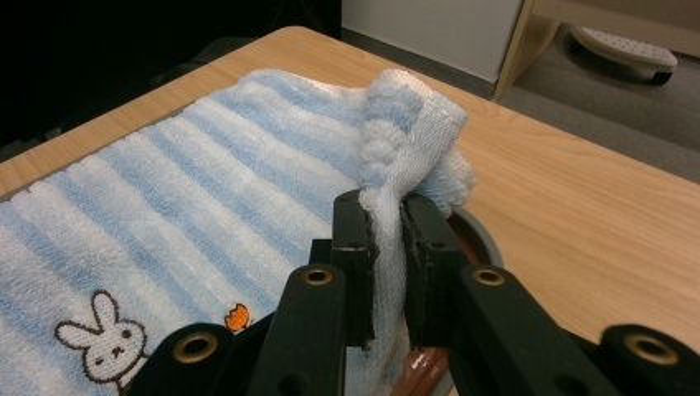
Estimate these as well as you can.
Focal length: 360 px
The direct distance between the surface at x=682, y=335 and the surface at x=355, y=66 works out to 352mm.
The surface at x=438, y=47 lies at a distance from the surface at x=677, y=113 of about 872mm.
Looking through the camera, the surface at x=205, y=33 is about 1031mm away.
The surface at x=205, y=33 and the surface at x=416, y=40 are 761mm apart.
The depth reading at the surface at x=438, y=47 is 1327mm.
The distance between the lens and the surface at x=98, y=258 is 107mm.
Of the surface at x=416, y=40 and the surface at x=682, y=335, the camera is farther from the surface at x=416, y=40.
